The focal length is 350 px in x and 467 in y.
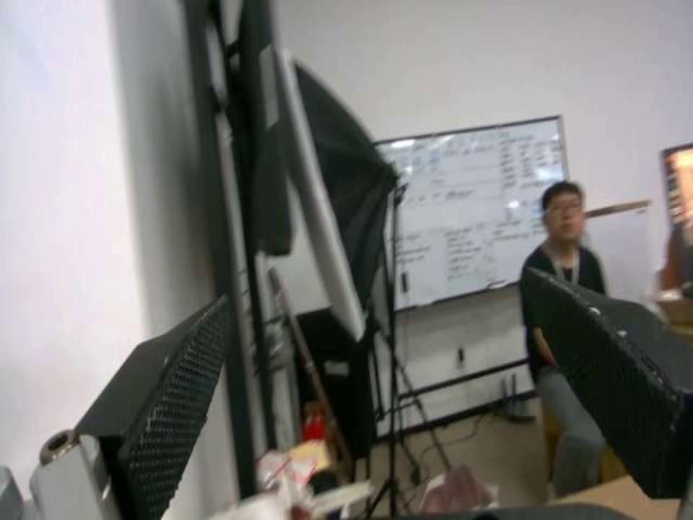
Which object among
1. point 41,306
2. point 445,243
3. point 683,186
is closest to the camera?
point 41,306

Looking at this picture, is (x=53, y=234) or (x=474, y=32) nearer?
(x=53, y=234)

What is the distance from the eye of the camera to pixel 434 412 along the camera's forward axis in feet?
8.740

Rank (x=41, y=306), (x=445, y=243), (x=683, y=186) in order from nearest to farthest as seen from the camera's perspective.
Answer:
(x=41, y=306)
(x=683, y=186)
(x=445, y=243)

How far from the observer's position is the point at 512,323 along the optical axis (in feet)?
9.059

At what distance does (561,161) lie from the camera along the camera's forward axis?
2.613 m

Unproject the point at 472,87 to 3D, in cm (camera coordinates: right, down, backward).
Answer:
(94.0, -98.5, -258.3)

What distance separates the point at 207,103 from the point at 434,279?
2033 mm

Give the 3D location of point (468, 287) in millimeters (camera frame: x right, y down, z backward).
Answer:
(866, 119, -2475)

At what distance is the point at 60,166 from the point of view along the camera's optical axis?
0.464 metres

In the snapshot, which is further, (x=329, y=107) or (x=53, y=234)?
(x=329, y=107)

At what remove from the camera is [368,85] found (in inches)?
99.14

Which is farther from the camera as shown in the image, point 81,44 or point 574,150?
point 574,150

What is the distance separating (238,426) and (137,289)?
10.81 inches

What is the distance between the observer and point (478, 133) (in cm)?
251.6

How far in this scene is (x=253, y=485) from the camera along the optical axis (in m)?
0.650

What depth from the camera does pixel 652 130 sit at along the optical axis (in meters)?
2.696

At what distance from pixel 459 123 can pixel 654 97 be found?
5.194 feet

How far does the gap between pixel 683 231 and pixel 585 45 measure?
212.1 cm

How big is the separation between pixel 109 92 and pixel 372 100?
2.224 m

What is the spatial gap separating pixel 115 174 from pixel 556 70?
3.069m

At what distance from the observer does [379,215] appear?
1.235 meters

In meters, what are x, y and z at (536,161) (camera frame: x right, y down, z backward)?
(1.416, -0.575, -2.579)
